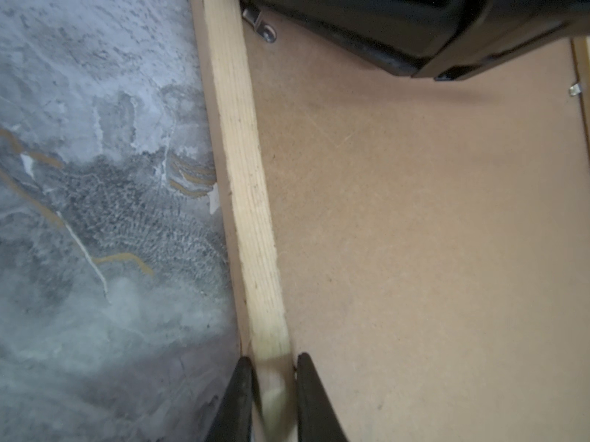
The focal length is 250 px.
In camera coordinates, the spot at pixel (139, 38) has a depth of 9cm.
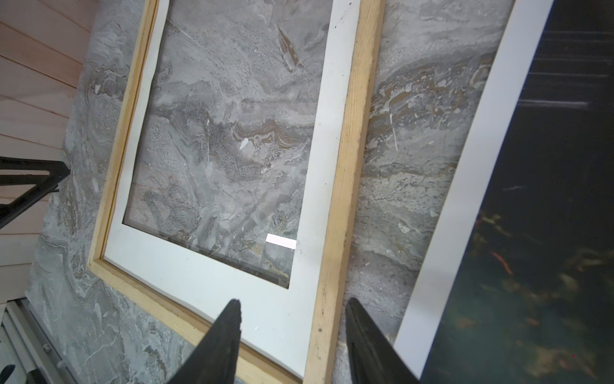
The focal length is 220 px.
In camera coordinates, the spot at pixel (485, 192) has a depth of 12cm.
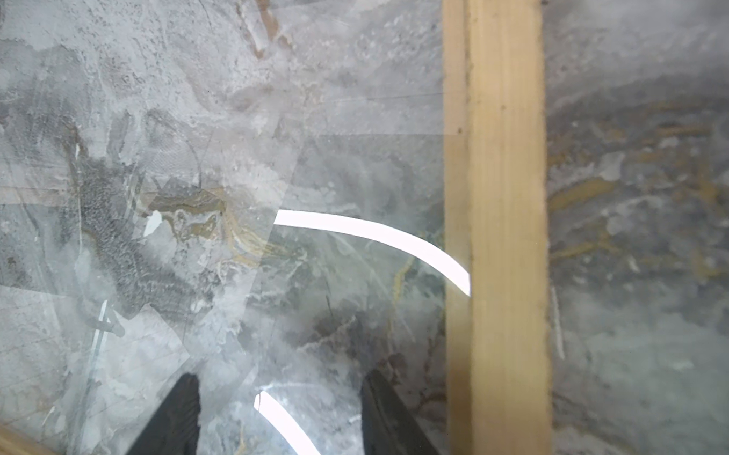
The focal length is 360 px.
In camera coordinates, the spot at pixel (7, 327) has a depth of 17cm.
